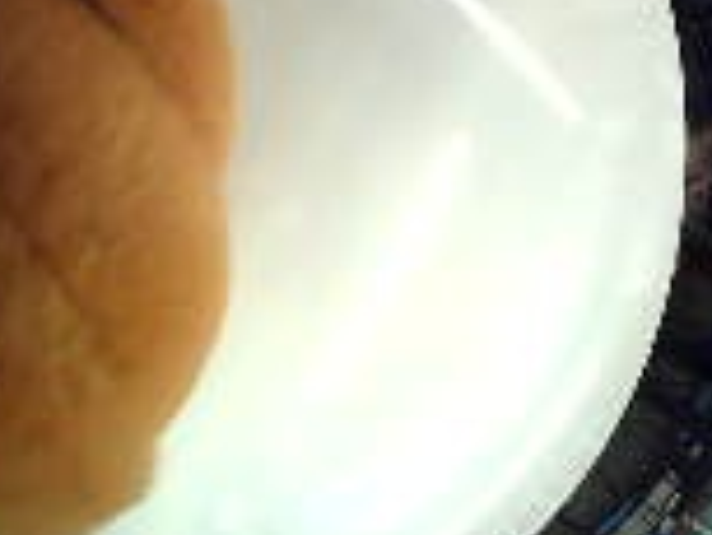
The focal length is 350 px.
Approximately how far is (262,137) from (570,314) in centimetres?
11.6

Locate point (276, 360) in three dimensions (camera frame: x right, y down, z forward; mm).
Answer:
(-18, 23, 86)

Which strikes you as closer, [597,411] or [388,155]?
[388,155]

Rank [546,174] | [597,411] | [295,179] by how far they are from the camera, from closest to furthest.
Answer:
[295,179], [546,174], [597,411]

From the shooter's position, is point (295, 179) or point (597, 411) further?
point (597, 411)

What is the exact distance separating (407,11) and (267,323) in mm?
77

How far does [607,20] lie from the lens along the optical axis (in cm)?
7.9

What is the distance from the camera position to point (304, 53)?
0.06 meters

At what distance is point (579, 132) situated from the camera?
0.09 metres

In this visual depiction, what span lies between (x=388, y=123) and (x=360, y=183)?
0.048 ft

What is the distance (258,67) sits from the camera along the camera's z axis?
59 mm

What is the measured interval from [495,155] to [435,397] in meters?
0.07

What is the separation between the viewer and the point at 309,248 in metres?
0.08

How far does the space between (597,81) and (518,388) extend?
10.6 cm

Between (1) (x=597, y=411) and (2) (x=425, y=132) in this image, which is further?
(1) (x=597, y=411)

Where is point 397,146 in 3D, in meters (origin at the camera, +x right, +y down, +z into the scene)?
(0.009, -0.026, 0.074)

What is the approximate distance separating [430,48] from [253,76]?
0.131ft

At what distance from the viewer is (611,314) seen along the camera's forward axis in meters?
0.13

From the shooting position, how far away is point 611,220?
10.8 cm

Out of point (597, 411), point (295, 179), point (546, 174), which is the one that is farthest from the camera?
point (597, 411)

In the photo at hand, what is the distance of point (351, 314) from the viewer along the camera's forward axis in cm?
8.7

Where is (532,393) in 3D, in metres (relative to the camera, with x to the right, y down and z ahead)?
(0.065, 0.051, 0.127)

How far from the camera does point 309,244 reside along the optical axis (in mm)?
77
